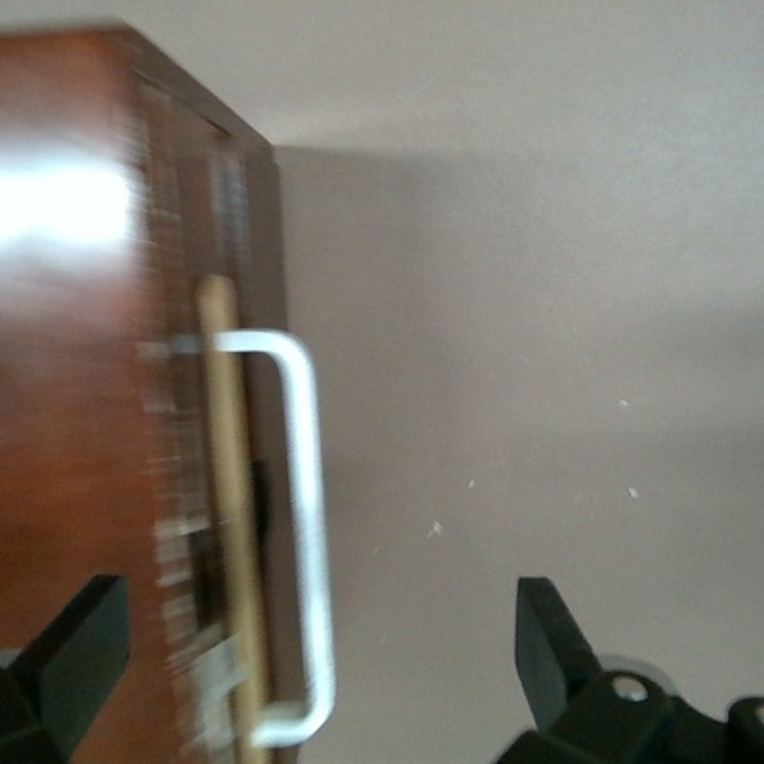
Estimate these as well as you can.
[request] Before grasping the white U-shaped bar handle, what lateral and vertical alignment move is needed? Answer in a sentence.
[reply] 0.020 m to the left and 0.102 m down should do it.
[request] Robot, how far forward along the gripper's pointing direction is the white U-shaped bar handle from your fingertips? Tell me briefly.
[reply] About 0.109 m.
